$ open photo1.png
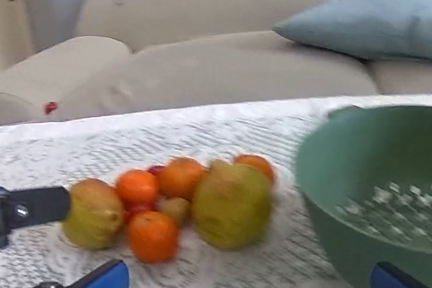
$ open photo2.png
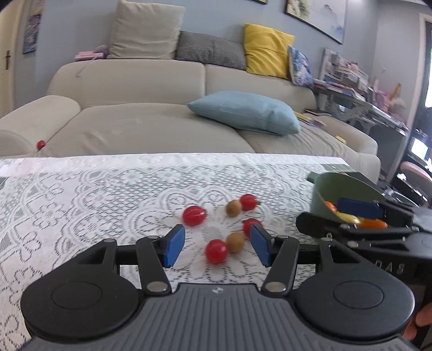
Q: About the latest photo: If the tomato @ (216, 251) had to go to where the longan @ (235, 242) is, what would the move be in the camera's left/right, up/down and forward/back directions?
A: right: 25 mm; up: 4 mm; forward: 21 mm
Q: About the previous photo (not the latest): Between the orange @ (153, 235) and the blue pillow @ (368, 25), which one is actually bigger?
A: the blue pillow
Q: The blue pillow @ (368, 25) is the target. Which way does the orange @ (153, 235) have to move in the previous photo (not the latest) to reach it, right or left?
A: right
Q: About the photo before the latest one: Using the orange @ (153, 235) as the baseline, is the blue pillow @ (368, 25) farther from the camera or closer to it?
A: farther
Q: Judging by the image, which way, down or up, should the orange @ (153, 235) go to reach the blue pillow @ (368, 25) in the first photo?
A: up
